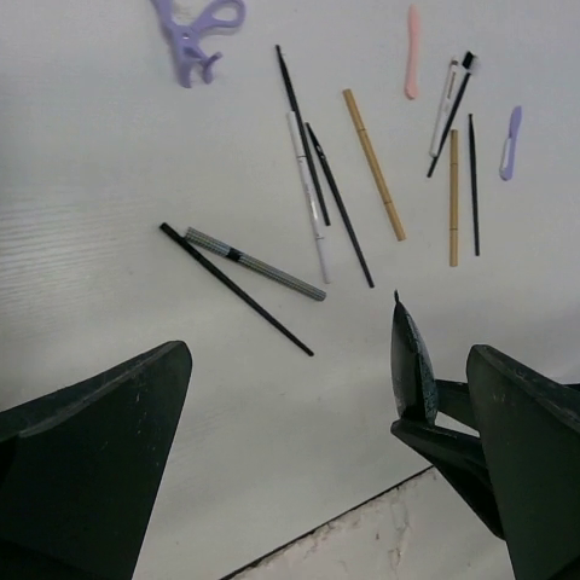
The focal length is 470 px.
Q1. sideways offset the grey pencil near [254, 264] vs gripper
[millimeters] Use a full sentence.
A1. I need to move sideways to line up with the grey pencil near [254, 264], and the move is 68 millimeters left.

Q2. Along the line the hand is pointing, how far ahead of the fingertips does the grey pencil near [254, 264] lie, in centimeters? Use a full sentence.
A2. Along the tool axis, the grey pencil near [254, 264] sits beyond the tool tip by 17.7 centimeters.

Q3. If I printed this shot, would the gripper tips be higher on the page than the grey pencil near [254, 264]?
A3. No.

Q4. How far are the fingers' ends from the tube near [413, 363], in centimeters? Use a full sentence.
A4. From the end effector fingertips to the tube near [413, 363] it is 6.8 centimeters.

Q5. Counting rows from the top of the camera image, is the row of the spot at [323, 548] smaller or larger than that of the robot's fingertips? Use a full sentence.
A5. The row number is larger for the spot at [323, 548].

